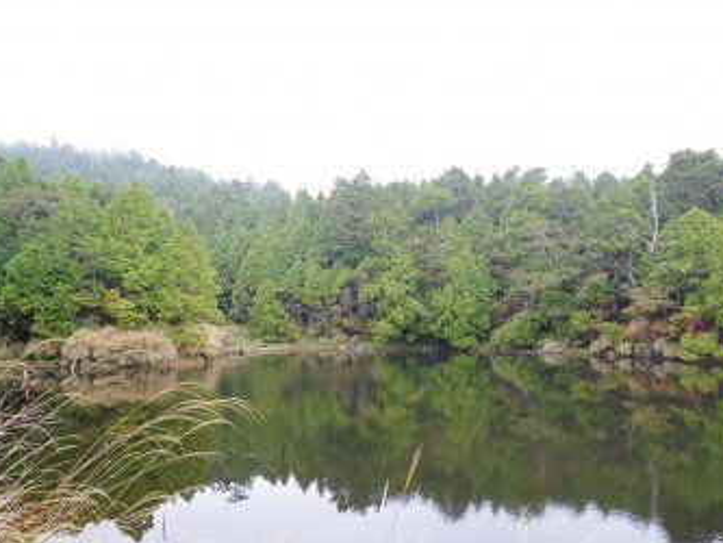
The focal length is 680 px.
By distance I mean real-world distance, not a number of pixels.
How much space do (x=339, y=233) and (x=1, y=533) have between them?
39.7 m

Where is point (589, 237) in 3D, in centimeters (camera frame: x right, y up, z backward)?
(1167, 168, -3426)

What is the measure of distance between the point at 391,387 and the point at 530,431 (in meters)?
8.14

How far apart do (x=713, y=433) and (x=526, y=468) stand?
5.14 meters

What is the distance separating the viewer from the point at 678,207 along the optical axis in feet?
122

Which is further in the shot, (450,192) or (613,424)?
(450,192)

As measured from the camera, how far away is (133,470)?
12.6 m

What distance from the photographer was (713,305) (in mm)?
27894

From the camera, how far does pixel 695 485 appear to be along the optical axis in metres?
10.9

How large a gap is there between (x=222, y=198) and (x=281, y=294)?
87.1 ft

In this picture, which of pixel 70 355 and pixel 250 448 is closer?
pixel 250 448

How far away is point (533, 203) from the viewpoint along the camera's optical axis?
136 ft

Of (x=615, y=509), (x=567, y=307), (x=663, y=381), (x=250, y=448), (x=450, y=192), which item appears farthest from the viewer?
(x=450, y=192)

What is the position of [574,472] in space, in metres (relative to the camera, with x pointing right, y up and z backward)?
(3.92, -3.70, -12.06)

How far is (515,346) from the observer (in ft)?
118

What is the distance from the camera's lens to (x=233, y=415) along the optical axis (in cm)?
1763

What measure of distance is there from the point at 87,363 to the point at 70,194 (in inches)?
594

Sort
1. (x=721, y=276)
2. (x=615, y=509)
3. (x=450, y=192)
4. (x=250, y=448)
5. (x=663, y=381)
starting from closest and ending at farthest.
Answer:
(x=615, y=509) < (x=250, y=448) < (x=663, y=381) < (x=721, y=276) < (x=450, y=192)

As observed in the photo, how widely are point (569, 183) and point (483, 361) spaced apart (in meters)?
17.6

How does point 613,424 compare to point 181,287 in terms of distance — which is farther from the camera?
point 181,287

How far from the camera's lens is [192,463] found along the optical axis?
12.9 m

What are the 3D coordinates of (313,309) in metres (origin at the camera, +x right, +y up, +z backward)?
(-2.81, -2.34, -40.81)

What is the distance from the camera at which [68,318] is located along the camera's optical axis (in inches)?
1050
